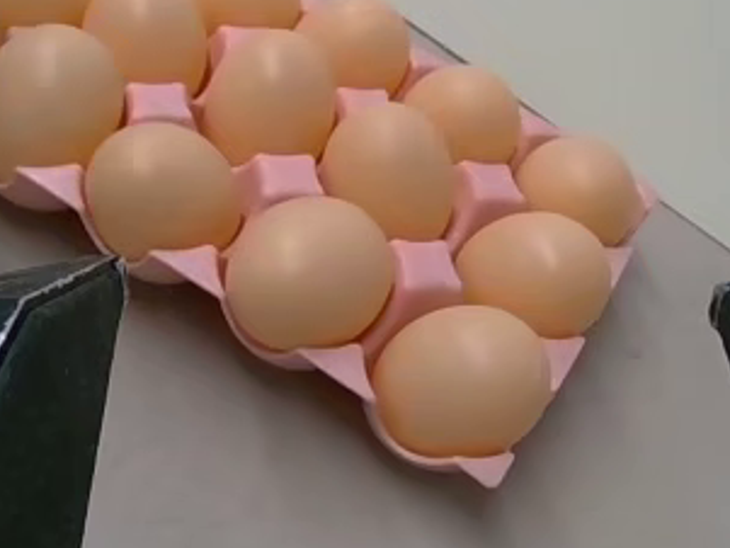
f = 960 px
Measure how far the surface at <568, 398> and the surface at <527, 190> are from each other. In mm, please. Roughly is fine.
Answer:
64 mm
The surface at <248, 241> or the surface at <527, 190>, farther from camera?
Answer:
the surface at <527, 190>
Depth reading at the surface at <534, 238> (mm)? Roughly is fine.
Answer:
267 mm
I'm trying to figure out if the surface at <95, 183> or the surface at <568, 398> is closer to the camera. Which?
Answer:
the surface at <95, 183>
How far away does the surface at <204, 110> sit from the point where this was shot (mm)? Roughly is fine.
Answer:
290 mm
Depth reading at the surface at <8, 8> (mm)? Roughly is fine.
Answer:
296 mm
